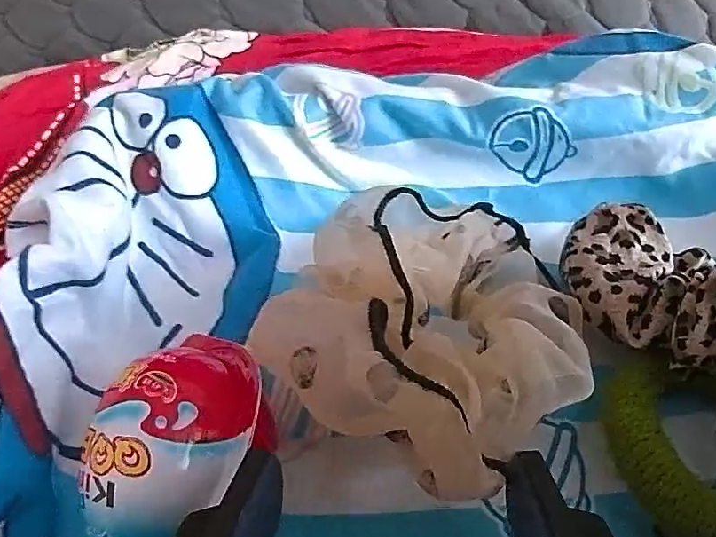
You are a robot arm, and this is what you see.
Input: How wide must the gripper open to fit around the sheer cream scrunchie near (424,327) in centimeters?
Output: 7.8 cm.
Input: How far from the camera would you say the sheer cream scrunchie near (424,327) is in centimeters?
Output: 13.3 cm.
